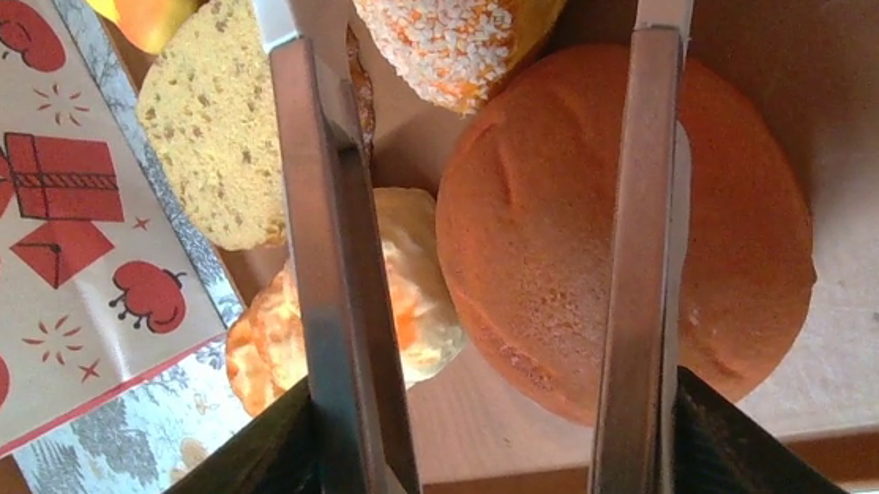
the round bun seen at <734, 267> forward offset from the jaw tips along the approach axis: 2.6 centimetres
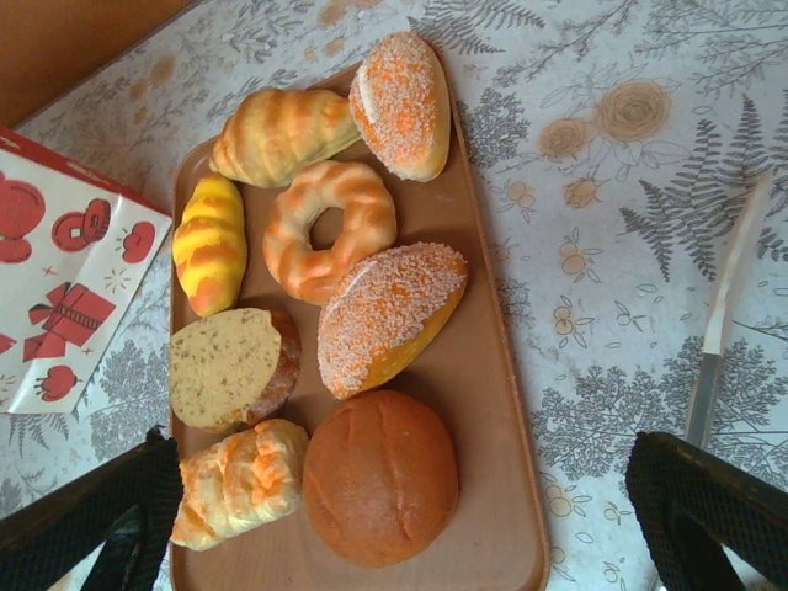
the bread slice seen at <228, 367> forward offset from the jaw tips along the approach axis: 21.0 centimetres
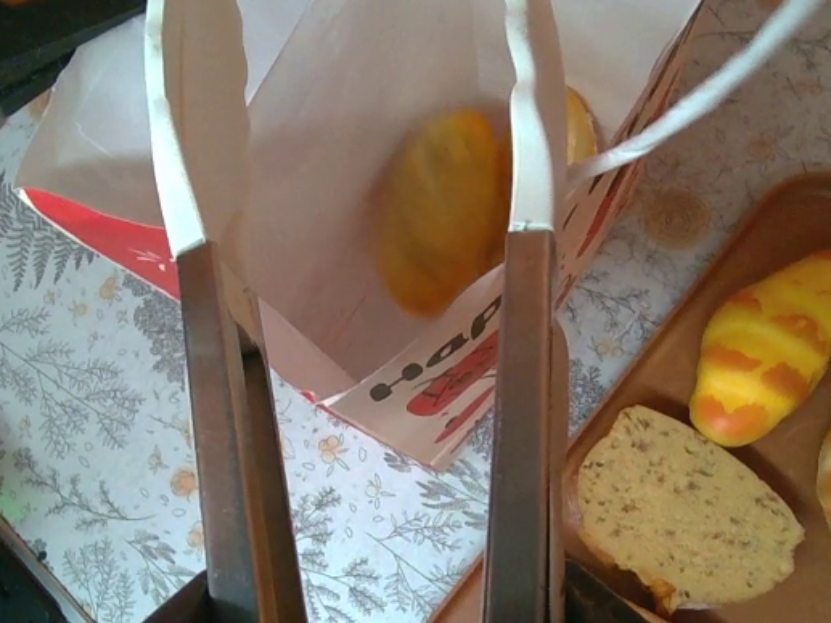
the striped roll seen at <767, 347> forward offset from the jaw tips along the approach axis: 22.0 centimetres
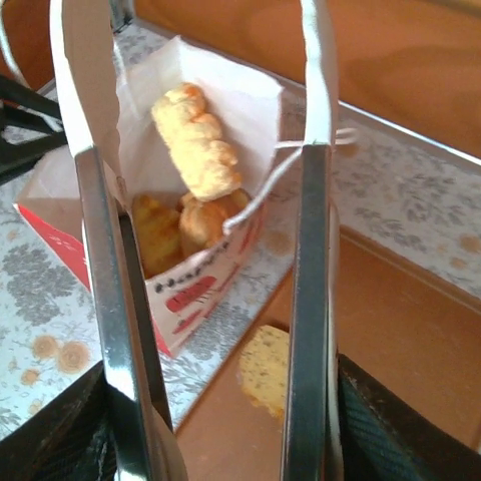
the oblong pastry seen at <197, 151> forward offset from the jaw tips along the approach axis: 27.5 centimetres
